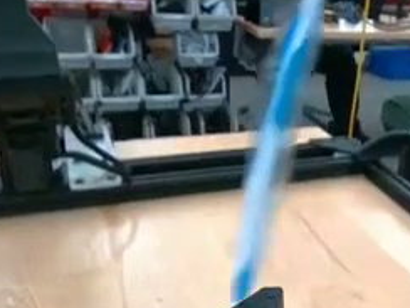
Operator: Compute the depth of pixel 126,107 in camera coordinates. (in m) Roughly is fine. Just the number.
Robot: 2.19
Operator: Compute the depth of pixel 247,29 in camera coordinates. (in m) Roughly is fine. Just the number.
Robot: 2.17
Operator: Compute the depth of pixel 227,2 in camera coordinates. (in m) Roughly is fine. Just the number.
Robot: 2.15
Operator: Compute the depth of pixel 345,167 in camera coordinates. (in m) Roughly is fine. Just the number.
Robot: 0.65
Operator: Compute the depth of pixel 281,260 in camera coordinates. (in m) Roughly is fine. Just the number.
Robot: 0.48
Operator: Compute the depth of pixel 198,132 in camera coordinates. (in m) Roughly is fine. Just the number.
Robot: 2.33
